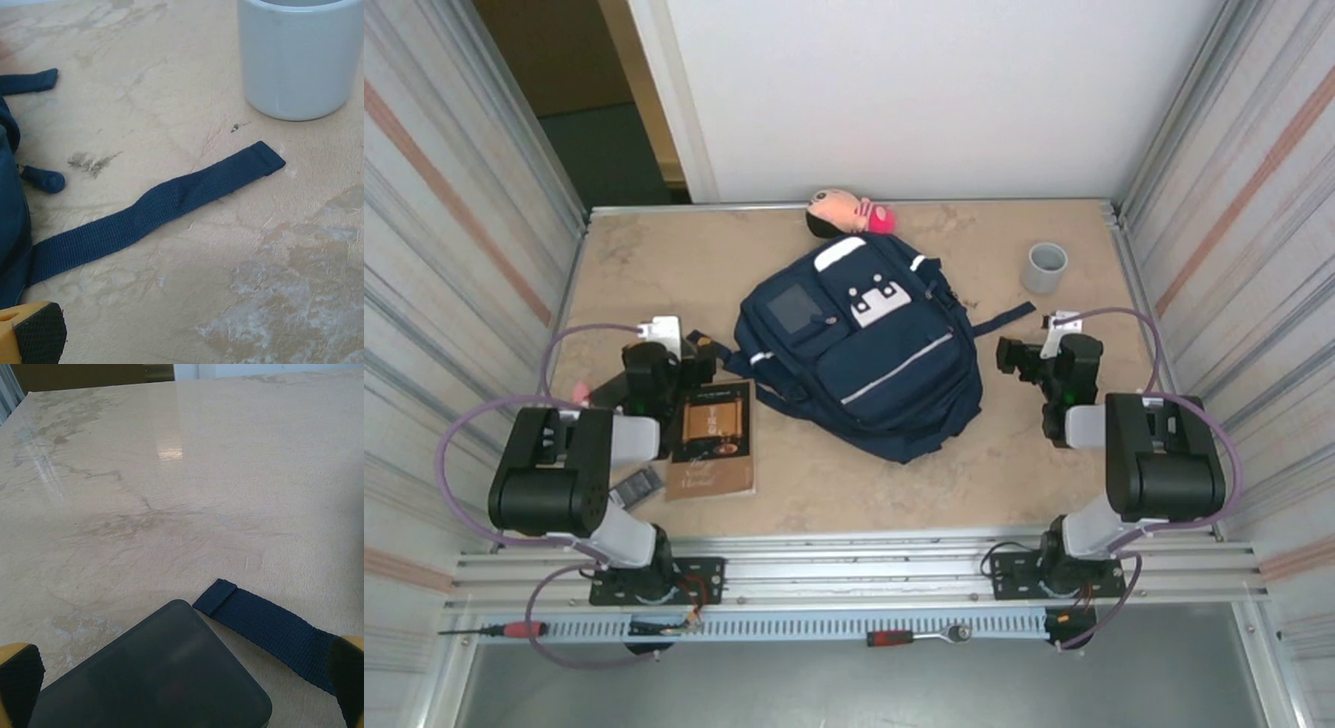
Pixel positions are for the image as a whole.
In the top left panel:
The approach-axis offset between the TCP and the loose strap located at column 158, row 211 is ninety-two millimetres.
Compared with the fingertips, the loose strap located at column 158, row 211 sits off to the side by thirty-seven millimetres to the left.
